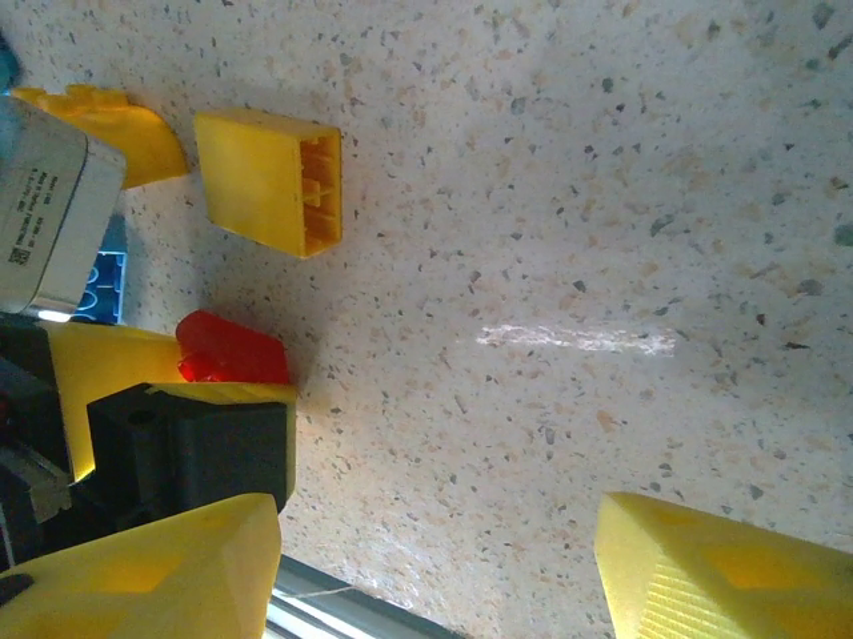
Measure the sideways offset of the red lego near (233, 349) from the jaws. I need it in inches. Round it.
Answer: left by 3 inches
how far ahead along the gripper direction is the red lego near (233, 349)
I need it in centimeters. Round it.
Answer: 9 centimeters
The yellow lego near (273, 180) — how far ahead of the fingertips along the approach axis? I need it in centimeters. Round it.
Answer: 6 centimeters
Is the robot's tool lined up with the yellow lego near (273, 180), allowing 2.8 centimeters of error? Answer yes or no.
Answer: no
